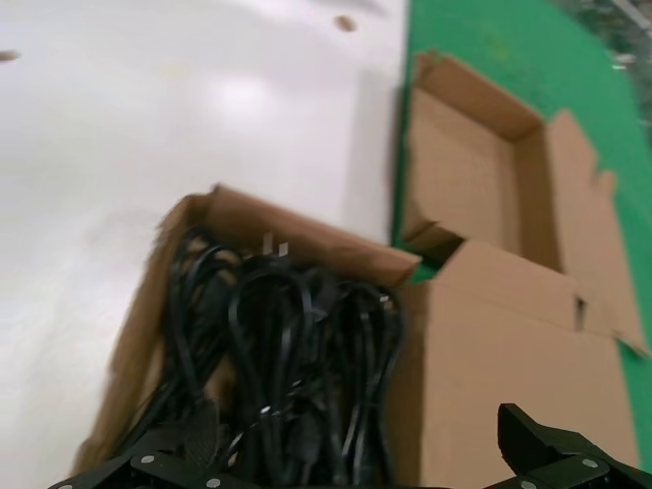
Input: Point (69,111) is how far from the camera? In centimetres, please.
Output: roughly 30.8 centimetres
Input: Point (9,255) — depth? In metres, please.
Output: roughly 0.253 metres
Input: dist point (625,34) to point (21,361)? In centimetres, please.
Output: roughly 490.7 centimetres
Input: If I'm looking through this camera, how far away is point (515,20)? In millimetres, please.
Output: roughly 742 millimetres
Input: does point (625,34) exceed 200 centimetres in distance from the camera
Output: yes
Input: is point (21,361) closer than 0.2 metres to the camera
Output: no
